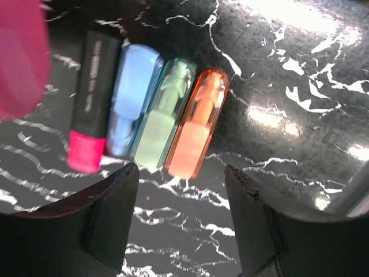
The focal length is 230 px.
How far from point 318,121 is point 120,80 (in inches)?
5.56

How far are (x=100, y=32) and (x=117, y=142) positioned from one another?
7.7 cm

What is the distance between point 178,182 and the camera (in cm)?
19.7

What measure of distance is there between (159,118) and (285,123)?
9.1cm

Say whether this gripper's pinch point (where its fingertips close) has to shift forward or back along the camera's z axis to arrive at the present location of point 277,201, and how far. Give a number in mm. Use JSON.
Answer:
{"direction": "back", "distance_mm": 64}

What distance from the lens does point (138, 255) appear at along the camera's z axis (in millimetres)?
248

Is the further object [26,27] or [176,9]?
[176,9]

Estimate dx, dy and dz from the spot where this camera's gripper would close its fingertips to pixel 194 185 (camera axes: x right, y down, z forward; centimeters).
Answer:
(0.9, 2.0, 4.8)

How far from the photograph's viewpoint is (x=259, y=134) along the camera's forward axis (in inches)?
6.66

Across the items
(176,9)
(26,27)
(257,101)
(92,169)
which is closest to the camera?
(26,27)

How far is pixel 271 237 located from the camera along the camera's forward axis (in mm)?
73

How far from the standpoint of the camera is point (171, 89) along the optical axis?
0.490 feet

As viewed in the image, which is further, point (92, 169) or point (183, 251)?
point (183, 251)

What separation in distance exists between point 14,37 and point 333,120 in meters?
0.19

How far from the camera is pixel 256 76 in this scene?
150 millimetres

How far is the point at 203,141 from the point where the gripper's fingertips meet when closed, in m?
0.03

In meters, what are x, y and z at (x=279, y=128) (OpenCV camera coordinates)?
(0.069, -0.009, 0.165)

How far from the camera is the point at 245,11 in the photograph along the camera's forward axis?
0.13 m

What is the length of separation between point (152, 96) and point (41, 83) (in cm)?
6.8

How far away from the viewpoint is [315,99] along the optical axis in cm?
15.3

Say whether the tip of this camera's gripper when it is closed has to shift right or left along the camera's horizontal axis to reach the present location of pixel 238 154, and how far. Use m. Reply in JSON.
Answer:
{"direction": "right", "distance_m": 0.044}

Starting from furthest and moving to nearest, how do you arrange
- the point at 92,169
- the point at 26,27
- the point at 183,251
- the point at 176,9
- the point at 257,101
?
the point at 183,251
the point at 92,169
the point at 257,101
the point at 176,9
the point at 26,27

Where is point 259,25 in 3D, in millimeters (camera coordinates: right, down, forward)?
(46, -70, 137)

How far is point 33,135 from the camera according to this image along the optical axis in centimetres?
19.1

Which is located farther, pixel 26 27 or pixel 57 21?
pixel 57 21

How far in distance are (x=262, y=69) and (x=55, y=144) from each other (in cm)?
17.7

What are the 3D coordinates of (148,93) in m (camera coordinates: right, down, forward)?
(-0.025, -0.032, 0.152)
